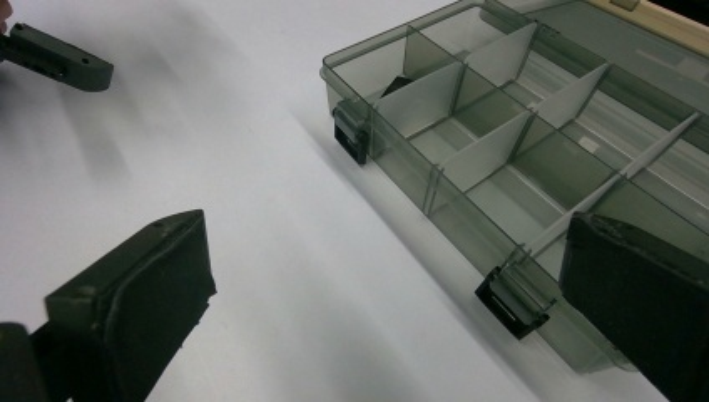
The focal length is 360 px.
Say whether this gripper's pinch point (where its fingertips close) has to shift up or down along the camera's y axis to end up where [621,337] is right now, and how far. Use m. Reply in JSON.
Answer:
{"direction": "down", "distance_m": 0.021}

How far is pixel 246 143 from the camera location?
22.6 centimetres

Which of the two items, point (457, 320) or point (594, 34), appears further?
point (594, 34)

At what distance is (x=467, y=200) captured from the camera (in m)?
0.149

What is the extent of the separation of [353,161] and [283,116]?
6.0cm

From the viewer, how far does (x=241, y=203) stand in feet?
0.660

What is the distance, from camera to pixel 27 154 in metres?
0.223

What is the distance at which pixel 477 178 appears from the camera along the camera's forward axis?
0.196 metres

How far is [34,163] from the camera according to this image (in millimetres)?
219

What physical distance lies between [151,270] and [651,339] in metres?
0.092

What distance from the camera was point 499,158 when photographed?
0.641ft

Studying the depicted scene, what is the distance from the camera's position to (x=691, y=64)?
0.859 feet

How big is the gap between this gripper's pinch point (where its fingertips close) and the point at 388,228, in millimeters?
80

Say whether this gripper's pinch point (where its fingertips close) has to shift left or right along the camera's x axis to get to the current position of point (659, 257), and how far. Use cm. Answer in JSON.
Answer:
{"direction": "right", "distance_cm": 4.7}

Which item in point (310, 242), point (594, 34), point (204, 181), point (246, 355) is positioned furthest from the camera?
point (594, 34)

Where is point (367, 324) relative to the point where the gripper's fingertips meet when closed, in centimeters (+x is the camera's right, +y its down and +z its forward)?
(-0.3, 4.9, 5.1)

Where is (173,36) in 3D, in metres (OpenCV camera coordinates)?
(-0.147, -0.133, 0.293)

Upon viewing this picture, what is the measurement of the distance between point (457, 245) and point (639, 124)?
13.2 centimetres

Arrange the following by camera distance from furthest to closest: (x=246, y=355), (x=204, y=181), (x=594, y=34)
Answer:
(x=594, y=34)
(x=204, y=181)
(x=246, y=355)

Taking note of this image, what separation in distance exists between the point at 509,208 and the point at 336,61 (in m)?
0.127

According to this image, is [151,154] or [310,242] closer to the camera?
[310,242]

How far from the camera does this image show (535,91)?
24.8cm

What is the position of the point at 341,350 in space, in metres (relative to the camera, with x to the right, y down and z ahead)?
(-0.005, 0.065, 0.158)

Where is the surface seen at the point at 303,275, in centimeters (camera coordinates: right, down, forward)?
(-2.4, 3.7, 17.7)

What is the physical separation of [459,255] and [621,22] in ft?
0.867

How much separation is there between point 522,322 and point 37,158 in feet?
0.929

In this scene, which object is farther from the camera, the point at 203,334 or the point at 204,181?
the point at 204,181
